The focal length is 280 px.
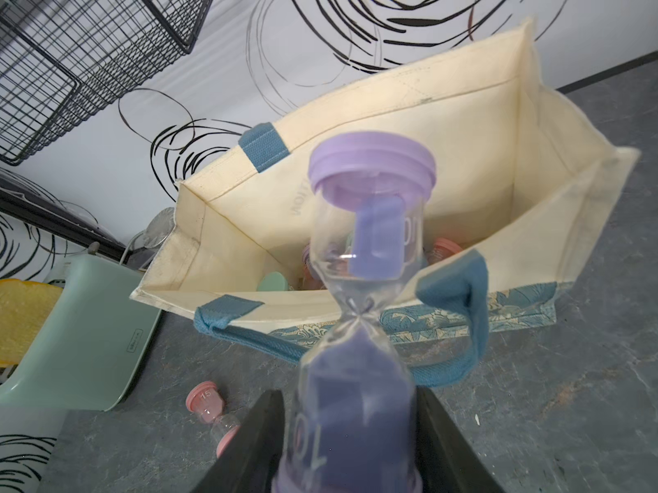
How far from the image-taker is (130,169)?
60.6 cm

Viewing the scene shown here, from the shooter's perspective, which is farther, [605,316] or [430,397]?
[605,316]

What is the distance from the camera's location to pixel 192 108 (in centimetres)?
48.8

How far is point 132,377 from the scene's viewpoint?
0.525m

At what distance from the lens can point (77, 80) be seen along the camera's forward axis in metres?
0.383

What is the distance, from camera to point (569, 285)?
0.719 ft

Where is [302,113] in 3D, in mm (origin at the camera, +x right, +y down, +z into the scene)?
(-24, -118, 265)

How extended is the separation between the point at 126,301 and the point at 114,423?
202 millimetres

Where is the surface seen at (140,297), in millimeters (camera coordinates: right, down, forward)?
(-152, 39, 235)

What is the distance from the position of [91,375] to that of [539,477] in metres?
0.625

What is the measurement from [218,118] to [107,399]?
49.4 centimetres

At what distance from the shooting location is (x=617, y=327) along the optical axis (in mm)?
254

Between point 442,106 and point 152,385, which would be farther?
point 152,385

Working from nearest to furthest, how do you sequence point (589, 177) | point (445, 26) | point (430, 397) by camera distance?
point (430, 397), point (589, 177), point (445, 26)

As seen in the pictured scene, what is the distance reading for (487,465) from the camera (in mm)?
258

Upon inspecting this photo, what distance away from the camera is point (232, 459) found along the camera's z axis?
0.218ft

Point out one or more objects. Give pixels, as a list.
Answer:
- purple hourglass [361,384]

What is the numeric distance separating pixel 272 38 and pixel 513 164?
355 mm
